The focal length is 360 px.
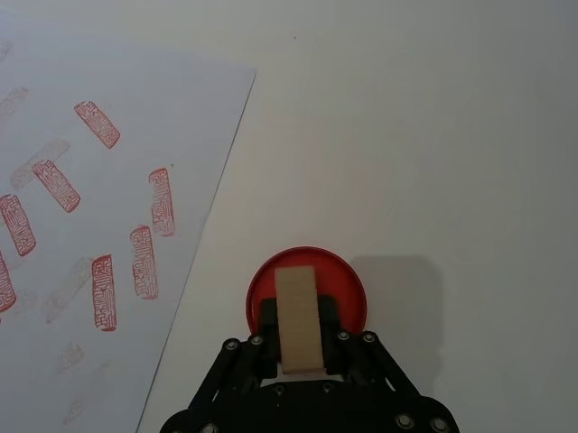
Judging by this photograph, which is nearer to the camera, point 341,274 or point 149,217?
point 341,274

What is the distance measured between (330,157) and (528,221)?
12.0 centimetres

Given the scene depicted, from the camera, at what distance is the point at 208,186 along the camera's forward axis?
0.215 m

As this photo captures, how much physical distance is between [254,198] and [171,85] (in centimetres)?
9.6

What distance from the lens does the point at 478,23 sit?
0.231m

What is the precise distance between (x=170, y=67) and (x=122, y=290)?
146 mm

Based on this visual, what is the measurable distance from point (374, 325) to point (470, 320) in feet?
0.172

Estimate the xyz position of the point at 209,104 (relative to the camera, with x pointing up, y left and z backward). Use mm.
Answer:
(72, 49, -227)

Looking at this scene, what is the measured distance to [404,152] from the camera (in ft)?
0.706

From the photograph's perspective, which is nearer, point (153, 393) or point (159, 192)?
point (153, 393)

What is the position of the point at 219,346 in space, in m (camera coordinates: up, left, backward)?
(-0.071, 0.037, -0.193)

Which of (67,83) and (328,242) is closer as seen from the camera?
(328,242)

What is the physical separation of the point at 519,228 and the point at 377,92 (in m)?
0.117

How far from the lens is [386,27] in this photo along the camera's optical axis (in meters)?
0.233

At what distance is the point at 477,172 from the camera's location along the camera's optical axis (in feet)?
0.692

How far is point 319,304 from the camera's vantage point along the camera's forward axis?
164 mm

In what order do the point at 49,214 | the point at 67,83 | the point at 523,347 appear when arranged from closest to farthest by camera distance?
the point at 523,347 < the point at 49,214 < the point at 67,83

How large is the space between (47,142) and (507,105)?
291mm

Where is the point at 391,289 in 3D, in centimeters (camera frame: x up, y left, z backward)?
(-4.0, -5.8, -19.7)

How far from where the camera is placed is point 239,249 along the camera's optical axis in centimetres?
20.5

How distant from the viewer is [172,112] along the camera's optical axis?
0.744ft

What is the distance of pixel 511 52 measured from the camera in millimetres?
227

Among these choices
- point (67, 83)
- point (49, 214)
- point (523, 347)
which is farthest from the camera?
point (67, 83)
